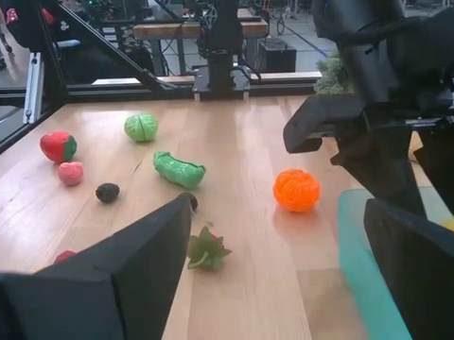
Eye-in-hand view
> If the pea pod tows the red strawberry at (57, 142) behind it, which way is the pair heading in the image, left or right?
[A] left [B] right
B
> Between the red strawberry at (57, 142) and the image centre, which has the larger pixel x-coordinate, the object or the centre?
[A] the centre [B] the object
A
